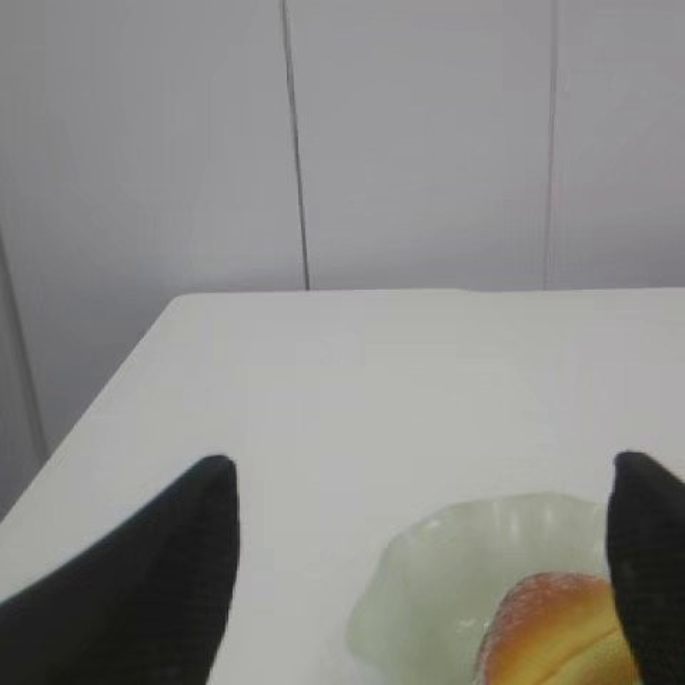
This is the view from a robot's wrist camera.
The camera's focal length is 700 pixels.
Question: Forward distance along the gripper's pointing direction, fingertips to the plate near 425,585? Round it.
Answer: Around 22 centimetres to go.

